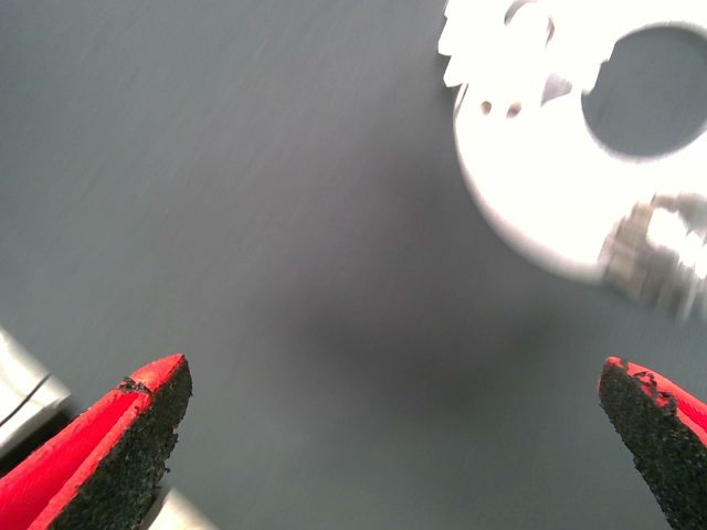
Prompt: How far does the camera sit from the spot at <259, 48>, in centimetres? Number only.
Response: 16.8

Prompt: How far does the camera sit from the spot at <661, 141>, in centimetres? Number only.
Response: 15.7

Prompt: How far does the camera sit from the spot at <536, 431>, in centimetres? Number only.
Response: 20.0

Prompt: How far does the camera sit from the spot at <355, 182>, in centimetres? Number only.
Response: 18.1

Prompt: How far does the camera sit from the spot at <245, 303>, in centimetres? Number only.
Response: 20.7

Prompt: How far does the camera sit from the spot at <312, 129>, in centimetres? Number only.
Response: 17.6

